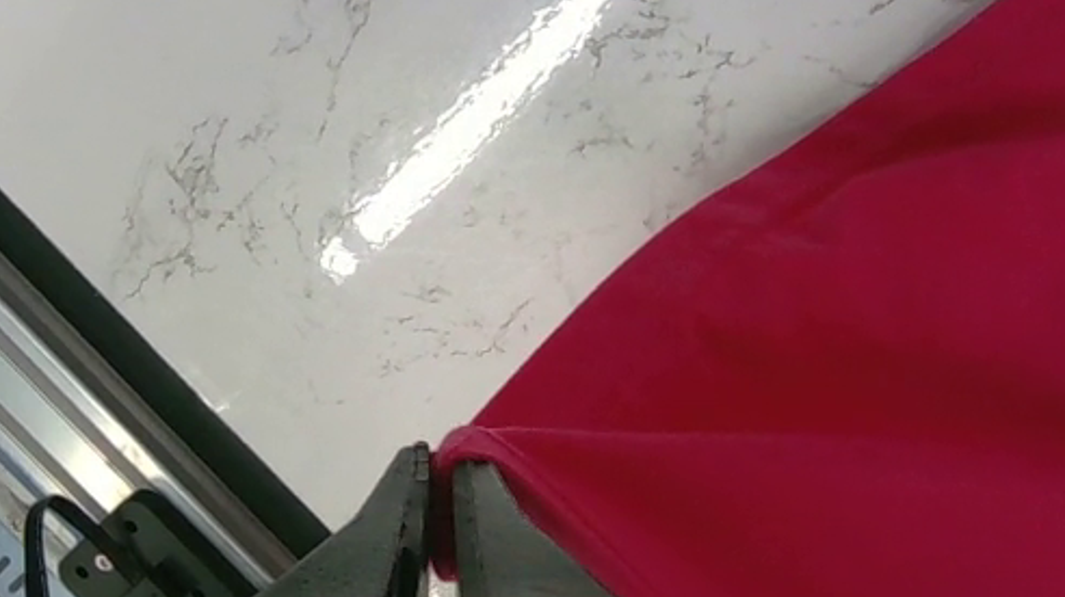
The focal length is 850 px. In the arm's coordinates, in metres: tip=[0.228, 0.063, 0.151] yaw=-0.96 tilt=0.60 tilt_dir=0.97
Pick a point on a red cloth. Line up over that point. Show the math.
Red cloth: at (838, 409)
Spot straight below the gripper: (440, 465)
Error right in the image ≈ 0.085 m
Error up in the image ≈ -0.022 m (measured in the arm's xy plane; from this camera angle, the point appears above the landing spot)
Image right, in the arm's axes = (cos(yaw), sin(yaw)) = (cos(-0.96), sin(-0.96)) = (0.574, -0.819)
Image up, in the arm's axes = (-sin(yaw), cos(yaw)) = (0.819, 0.574)
Move = error right * image right + error up * image up = 0.085 * (0.574, -0.819) + (-0.022) * (0.819, 0.574) = (0.031, -0.082) m
New position = tip + move = (0.228, 0.063) + (0.031, -0.082) = (0.259, -0.019) m
Length of the move = sqrt(0.031^2 + (-0.082)^2) = 0.088 m
Lined up before the move (within 0.02 m)? 0.088 >= 0.02, so no
